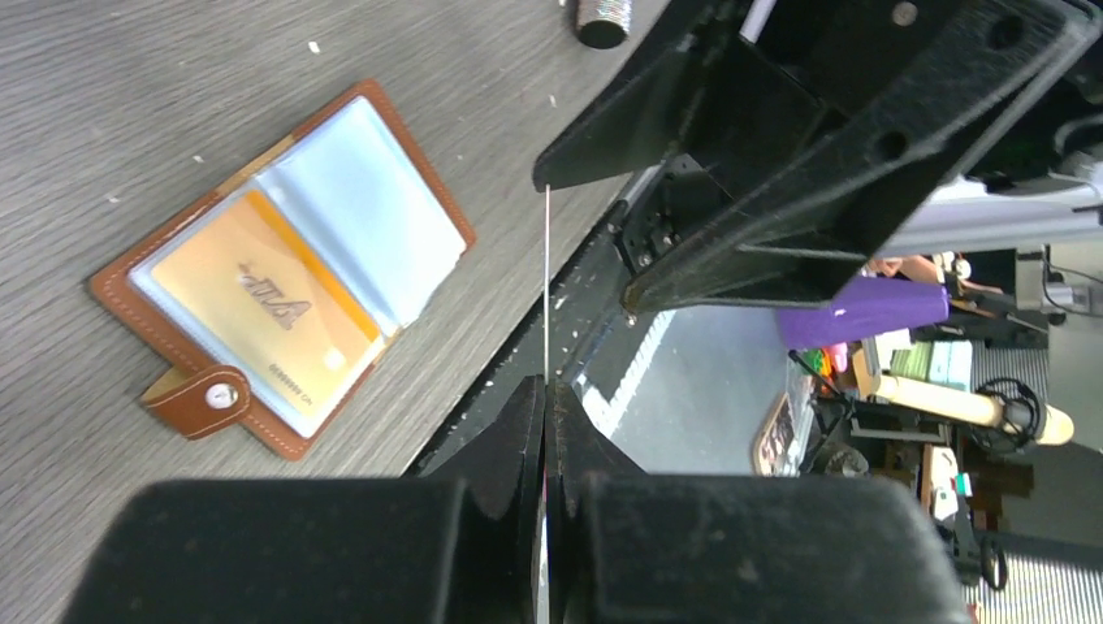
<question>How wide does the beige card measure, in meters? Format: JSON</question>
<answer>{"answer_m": 0.052}</answer>
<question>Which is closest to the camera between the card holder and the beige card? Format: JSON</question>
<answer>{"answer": "beige card"}</answer>
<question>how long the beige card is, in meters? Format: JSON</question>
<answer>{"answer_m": 0.088}</answer>
